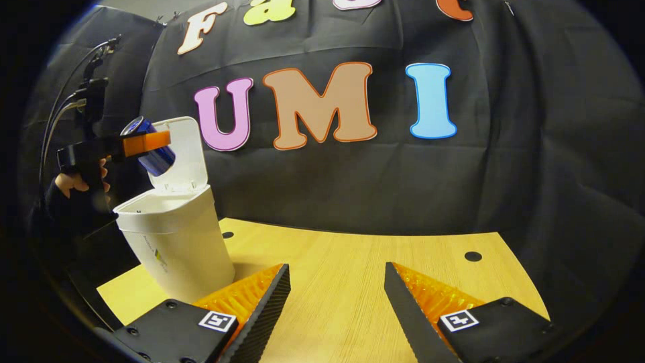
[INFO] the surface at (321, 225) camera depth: 0.84 meters
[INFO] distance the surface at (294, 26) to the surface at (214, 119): 0.53 meters
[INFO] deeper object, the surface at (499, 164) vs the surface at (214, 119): The surface at (214, 119)
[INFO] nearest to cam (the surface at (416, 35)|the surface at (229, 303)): The surface at (229, 303)
